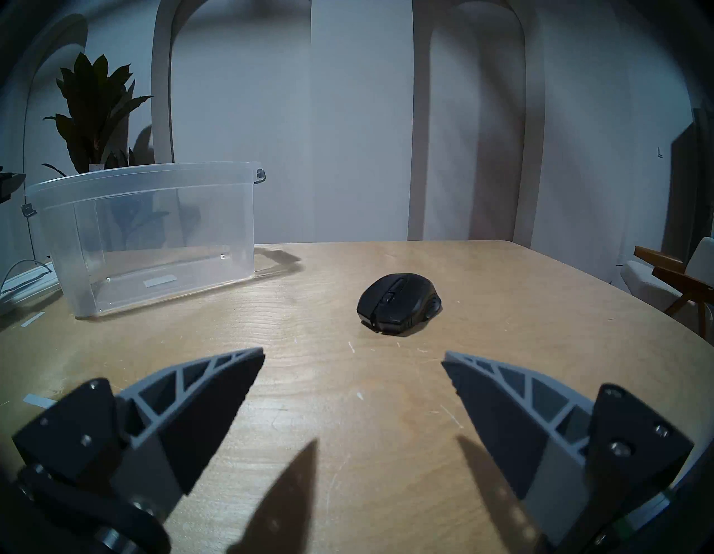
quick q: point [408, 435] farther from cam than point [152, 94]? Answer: No
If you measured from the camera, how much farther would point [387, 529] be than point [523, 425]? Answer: 3.6 cm
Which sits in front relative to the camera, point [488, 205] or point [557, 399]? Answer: Point [557, 399]
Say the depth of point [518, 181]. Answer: 164.2 cm
